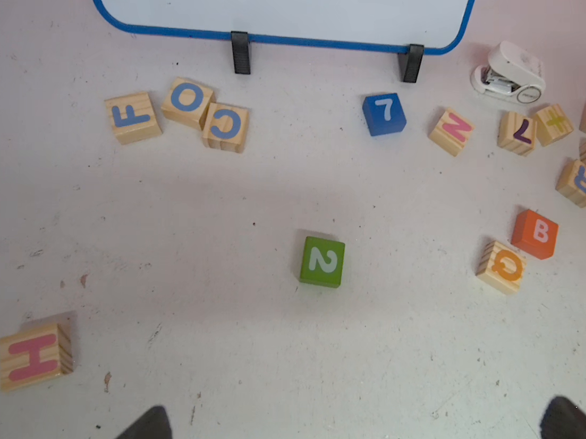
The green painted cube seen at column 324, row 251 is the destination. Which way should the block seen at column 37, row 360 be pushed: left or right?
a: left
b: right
b
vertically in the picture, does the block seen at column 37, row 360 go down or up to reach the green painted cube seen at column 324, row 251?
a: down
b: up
b
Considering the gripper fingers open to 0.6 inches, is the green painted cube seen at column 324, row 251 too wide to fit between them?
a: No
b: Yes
b
